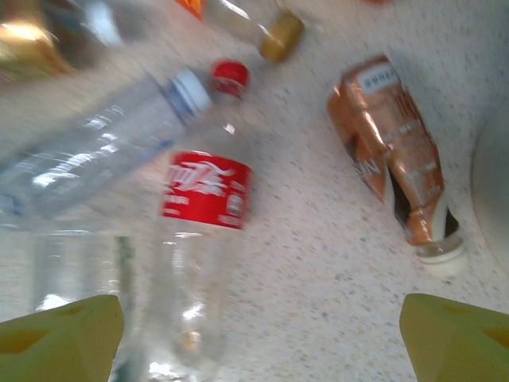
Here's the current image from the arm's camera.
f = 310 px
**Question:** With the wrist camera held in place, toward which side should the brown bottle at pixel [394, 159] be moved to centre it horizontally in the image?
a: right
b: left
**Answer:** b

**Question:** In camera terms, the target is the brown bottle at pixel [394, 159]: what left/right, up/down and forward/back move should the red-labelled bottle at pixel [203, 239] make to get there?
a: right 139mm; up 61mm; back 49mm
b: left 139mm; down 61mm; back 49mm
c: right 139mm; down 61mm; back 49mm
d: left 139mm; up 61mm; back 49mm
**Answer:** a

